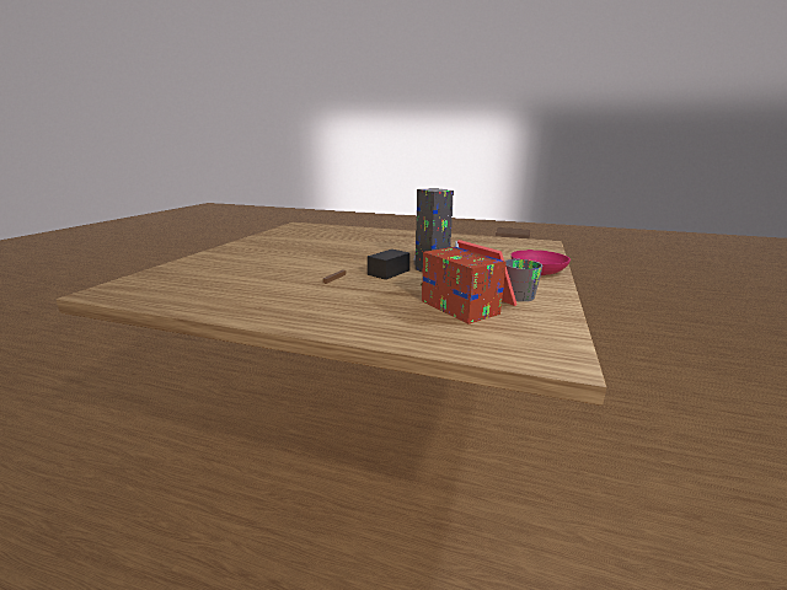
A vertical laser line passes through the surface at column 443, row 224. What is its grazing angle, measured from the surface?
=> 0 deg
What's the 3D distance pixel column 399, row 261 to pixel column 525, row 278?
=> 11 inches
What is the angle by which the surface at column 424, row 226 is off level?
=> 90 deg
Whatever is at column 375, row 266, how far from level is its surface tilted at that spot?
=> 89 deg
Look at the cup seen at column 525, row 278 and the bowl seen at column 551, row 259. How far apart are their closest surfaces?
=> 4 inches
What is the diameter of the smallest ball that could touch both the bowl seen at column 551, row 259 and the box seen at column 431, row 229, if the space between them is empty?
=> 6 inches
